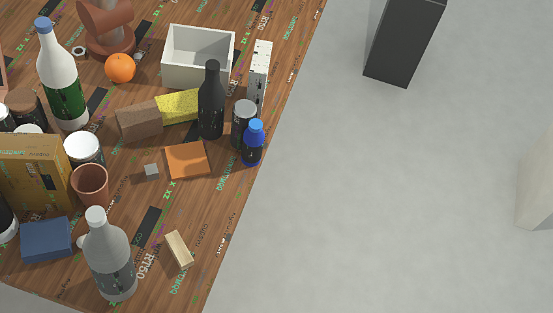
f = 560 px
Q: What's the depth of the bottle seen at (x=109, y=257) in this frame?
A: Around 0.93 m
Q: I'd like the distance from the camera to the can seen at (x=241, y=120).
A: Around 1.22 m
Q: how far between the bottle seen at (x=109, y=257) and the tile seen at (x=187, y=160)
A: Around 0.39 m
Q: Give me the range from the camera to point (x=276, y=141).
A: Around 2.38 m
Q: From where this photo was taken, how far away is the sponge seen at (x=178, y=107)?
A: Around 1.32 m
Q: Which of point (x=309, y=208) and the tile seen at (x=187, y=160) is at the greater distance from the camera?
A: Point (x=309, y=208)
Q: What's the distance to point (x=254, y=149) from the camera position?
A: Around 1.24 m
